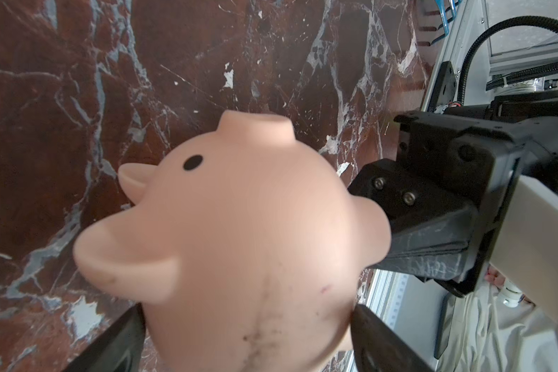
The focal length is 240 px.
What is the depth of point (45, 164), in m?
0.110
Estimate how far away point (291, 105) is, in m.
0.199
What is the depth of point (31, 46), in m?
0.102
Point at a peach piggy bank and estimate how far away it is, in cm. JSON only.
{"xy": [245, 242], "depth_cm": 7.1}
